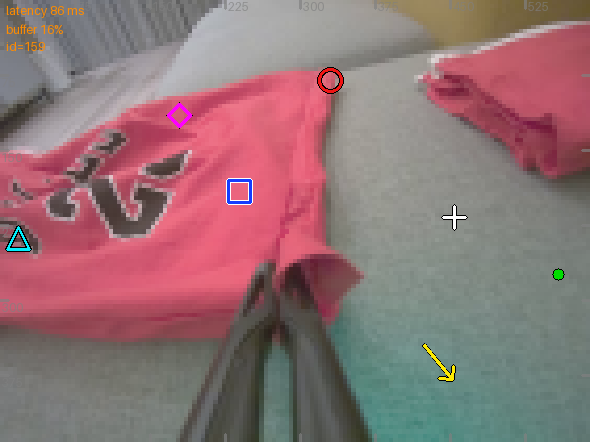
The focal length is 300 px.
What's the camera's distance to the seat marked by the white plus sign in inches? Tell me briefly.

Roughly 6.4 in.

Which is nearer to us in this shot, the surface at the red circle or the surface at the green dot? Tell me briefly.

The surface at the green dot sits closer.

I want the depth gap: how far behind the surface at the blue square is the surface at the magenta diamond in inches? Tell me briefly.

Looks like 4.4 in.

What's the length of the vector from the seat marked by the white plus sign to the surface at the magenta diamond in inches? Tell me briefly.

Close to 10.4 in.

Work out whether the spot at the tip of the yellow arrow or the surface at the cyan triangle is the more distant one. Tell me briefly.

The surface at the cyan triangle is the farther one.

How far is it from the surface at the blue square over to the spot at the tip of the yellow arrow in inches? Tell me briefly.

Just about 5.7 in.

